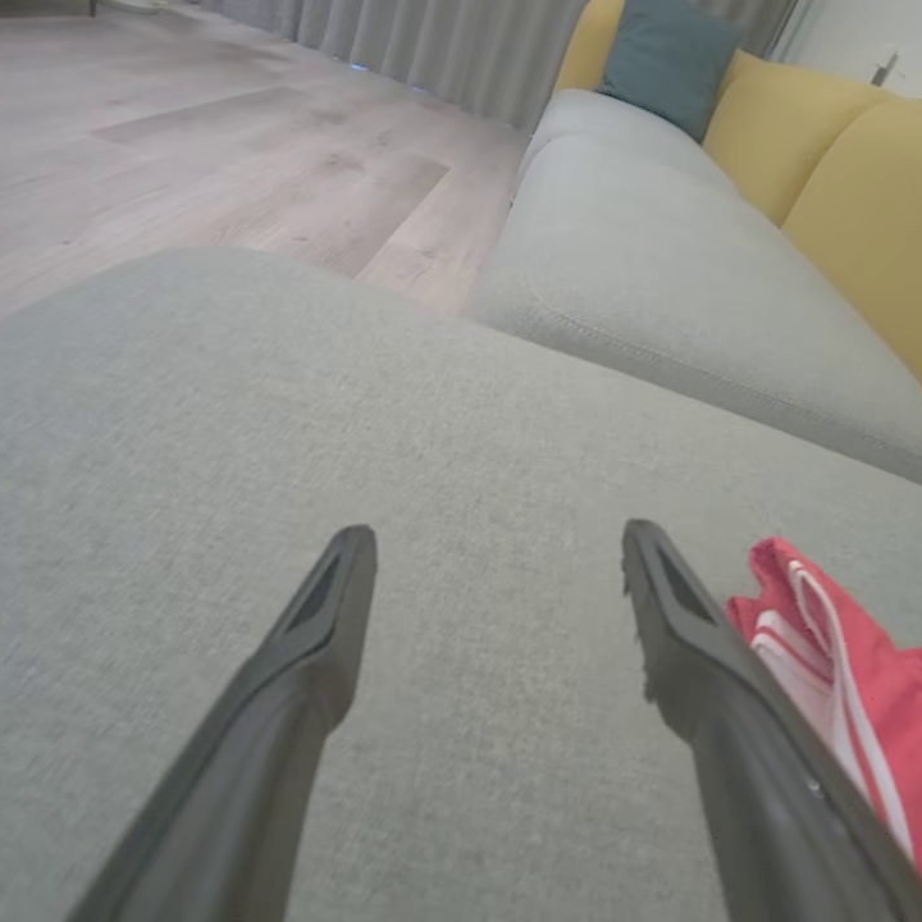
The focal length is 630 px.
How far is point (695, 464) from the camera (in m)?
0.354
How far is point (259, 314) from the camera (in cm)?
34.6
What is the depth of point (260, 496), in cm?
23.7
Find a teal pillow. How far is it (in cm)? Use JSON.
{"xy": [675, 46], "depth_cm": 228.1}
